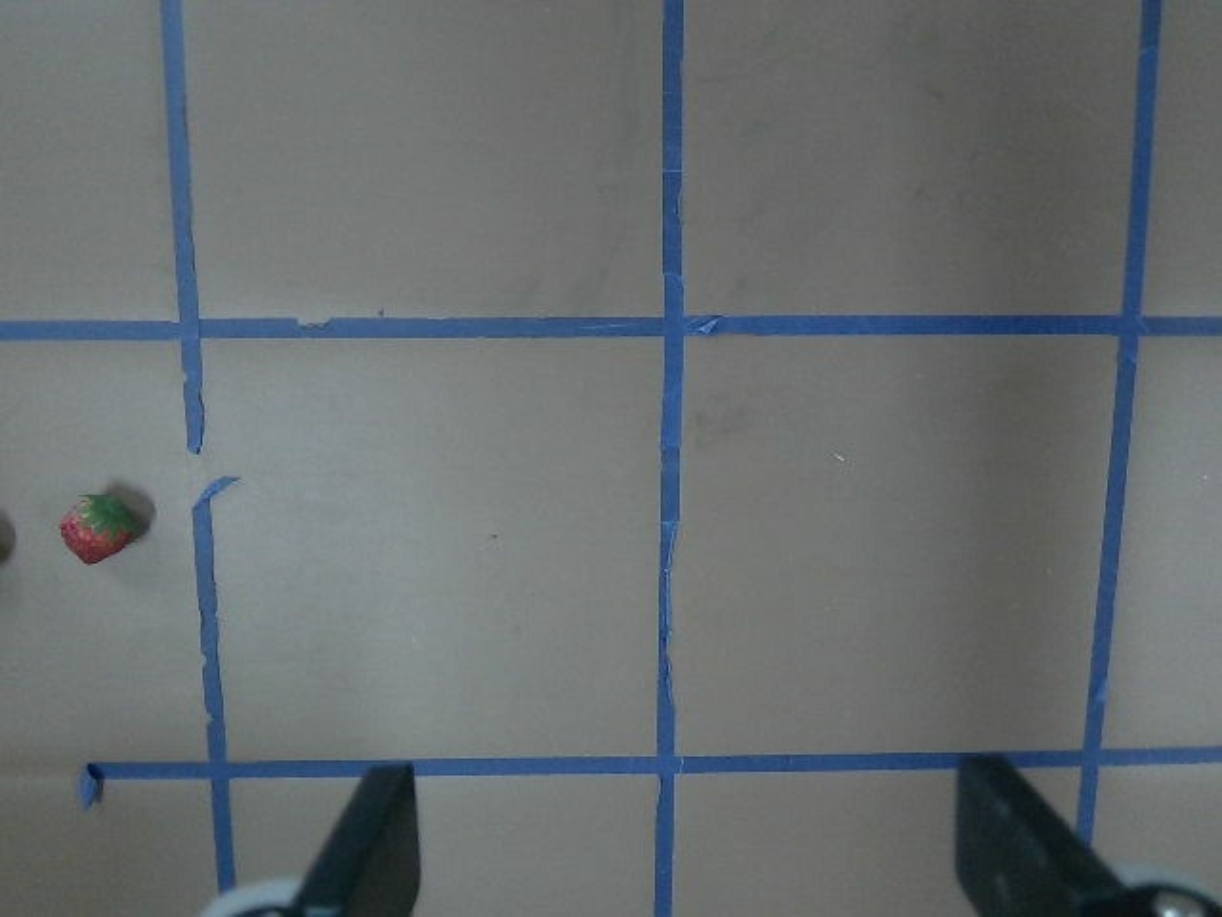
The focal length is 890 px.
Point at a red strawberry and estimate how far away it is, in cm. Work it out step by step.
Pixel: (100, 526)
Endpoints: (74, 504), (119, 548)
Span in pixels = sqrt((119 - 74)**2 + (548 - 504)**2) = 63 px
Actual span ~ 3.0 cm
Depth = focal length * actual span / span in pixels = 890 * 3.0 / 63 = 42.4 cm
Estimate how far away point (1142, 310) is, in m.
0.455
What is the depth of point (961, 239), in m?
0.447
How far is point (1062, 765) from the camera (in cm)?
49.8
